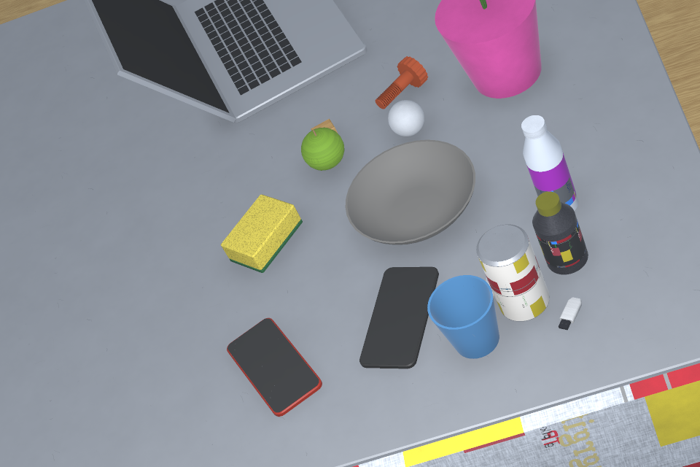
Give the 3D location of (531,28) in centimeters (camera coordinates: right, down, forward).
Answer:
(25.5, -28.8, 201.5)

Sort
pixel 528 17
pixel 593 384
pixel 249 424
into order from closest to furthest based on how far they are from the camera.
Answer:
1. pixel 593 384
2. pixel 249 424
3. pixel 528 17

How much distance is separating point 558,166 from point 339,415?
16.74 inches

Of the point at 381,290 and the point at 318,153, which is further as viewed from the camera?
the point at 318,153

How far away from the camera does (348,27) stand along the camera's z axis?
230.2 centimetres

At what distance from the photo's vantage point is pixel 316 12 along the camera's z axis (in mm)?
2355

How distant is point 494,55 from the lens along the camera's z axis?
2012 mm

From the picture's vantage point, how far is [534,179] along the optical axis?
1868mm

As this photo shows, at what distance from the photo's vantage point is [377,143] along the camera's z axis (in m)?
2.123

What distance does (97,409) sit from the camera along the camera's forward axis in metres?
1.966

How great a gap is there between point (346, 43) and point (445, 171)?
1.187 feet

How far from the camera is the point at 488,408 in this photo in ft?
5.757

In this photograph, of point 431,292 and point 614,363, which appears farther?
point 431,292

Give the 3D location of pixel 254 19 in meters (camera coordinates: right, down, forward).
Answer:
(-0.160, -0.358, 2.397)

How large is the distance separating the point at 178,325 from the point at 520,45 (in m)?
0.623

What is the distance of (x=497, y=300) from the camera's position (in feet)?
5.947

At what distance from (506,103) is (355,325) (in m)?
0.419
